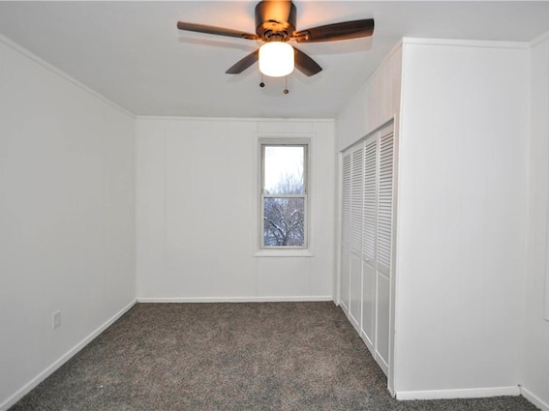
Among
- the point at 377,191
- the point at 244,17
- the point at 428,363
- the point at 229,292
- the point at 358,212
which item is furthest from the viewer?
the point at 229,292

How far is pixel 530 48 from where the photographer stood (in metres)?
2.01

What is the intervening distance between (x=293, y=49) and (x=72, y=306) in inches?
107

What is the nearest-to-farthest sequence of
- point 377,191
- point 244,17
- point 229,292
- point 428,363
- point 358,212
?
point 244,17 → point 428,363 → point 377,191 → point 358,212 → point 229,292

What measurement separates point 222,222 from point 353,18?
112 inches

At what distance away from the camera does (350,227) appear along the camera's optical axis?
339 cm

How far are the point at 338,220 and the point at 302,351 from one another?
66.0 inches

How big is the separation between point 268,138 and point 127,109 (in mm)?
1727

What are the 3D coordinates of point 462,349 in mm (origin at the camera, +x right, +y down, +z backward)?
(1284, 987, -2071)

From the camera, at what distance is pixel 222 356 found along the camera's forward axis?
265cm

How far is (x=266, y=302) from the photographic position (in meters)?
3.99

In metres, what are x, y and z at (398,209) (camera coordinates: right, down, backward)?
(0.84, 0.03, -2.05)

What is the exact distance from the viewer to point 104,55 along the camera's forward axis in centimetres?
228

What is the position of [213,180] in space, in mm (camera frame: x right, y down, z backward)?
(-792, -327, -4003)

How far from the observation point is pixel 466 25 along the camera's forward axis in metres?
1.83

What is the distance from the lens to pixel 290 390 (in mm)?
2193

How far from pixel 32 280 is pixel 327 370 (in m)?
2.30

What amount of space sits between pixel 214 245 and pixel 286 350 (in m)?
1.73

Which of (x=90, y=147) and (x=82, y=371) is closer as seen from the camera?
(x=82, y=371)

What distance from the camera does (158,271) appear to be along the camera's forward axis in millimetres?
4000

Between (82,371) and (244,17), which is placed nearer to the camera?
(244,17)

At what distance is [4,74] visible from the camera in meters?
2.00

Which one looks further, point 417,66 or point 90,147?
point 90,147
